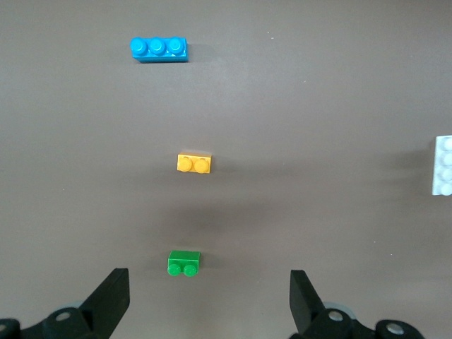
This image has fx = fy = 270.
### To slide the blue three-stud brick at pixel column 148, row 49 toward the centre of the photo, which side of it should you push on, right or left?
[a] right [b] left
b

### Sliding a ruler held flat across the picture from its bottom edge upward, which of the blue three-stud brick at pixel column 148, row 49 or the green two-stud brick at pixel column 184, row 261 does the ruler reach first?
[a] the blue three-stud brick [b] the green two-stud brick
b

